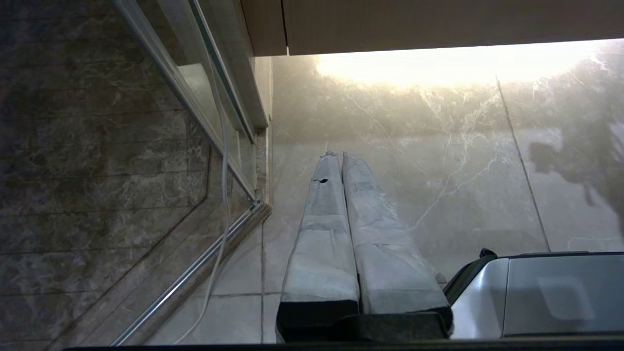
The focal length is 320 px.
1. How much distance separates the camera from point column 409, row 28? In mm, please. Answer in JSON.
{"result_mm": 523}
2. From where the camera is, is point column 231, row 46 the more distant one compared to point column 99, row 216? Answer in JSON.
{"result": false}
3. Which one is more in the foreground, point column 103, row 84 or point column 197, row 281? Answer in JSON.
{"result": "point column 197, row 281"}
